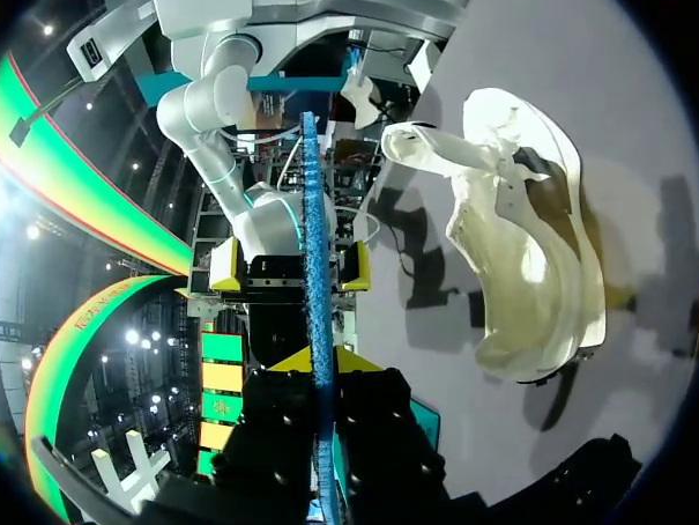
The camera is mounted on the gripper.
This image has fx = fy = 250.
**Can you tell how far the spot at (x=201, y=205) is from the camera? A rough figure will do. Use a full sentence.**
Along the camera's viewing axis, the spot at (x=201, y=205) is 226 centimeters out.

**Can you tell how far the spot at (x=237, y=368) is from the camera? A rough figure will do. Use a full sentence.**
Along the camera's viewing axis, the spot at (x=237, y=368) is 590 centimeters out.

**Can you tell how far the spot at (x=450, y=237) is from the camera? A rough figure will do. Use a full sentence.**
Along the camera's viewing axis, the spot at (x=450, y=237) is 18 centimeters out.

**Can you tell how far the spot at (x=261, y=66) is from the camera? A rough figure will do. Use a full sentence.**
Along the camera's viewing axis, the spot at (x=261, y=66) is 48 centimeters out.

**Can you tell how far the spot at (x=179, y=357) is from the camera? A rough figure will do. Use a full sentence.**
Along the camera's viewing axis, the spot at (x=179, y=357) is 526 centimeters out.

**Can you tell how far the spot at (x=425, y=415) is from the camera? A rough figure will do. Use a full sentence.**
Along the camera's viewing axis, the spot at (x=425, y=415) is 35 centimeters out.

